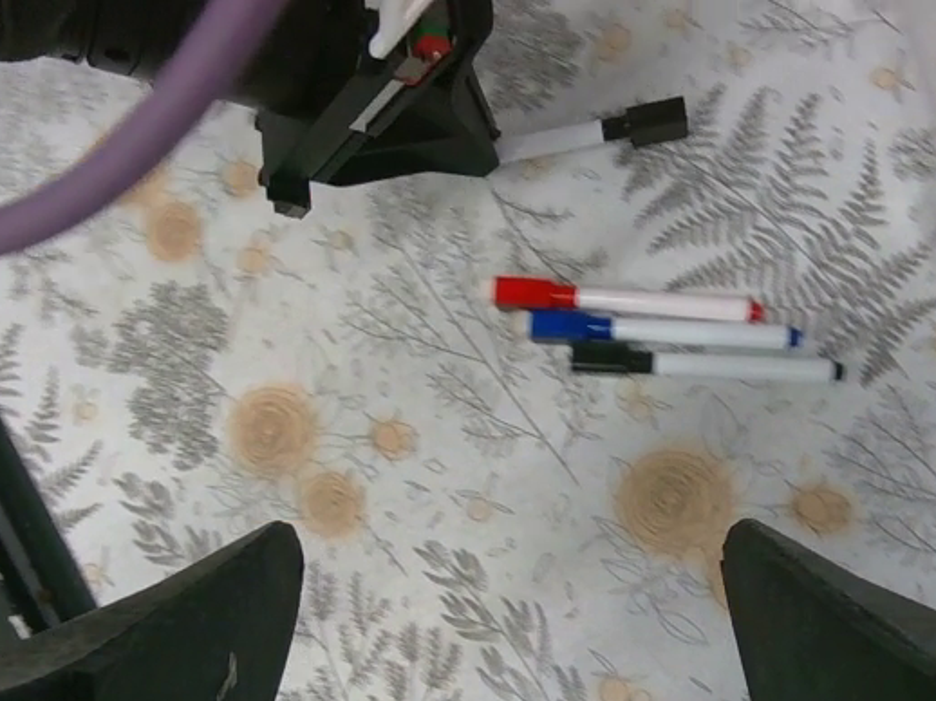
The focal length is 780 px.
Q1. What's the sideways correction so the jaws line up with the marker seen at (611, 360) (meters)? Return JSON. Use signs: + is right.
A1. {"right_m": 0.038}

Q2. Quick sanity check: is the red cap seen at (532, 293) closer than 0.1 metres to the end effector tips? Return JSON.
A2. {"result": false}

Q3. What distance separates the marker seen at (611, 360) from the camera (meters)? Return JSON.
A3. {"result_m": 0.303}

